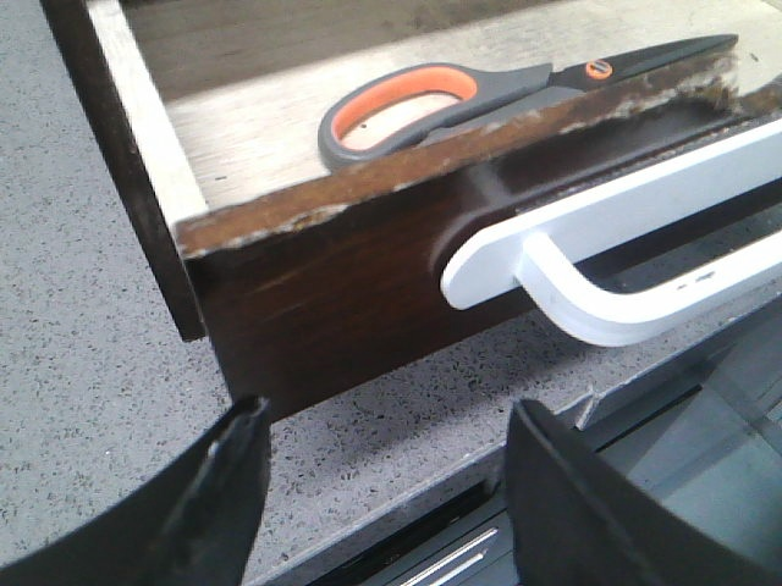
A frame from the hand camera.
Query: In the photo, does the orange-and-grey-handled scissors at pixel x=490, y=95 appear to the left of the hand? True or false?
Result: false
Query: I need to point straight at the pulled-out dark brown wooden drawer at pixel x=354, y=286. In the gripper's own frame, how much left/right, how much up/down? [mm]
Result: 7 millimetres left, 21 millimetres up
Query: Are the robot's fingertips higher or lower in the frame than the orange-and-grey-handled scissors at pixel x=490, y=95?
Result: lower
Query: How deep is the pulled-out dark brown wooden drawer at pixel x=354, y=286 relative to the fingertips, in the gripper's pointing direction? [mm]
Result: 27 millimetres
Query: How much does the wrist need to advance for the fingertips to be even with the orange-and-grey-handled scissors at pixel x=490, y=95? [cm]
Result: 17.6 centimetres
